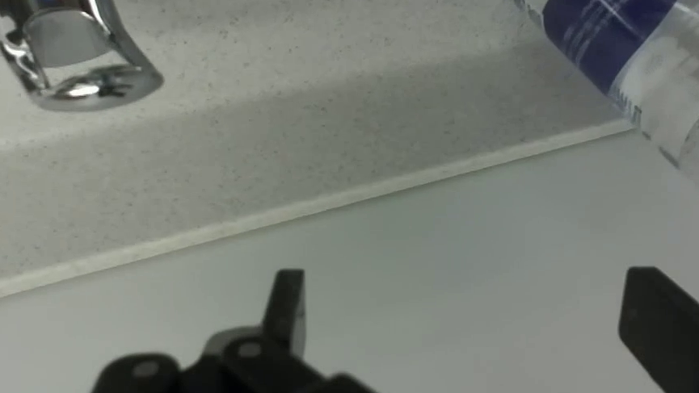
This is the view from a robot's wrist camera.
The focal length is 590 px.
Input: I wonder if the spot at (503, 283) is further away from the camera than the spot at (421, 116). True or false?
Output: False.
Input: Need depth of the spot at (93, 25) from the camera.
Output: 0.203 metres.
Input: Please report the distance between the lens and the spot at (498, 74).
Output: 0.432 metres.
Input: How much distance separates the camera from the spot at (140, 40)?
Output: 0.345 metres.
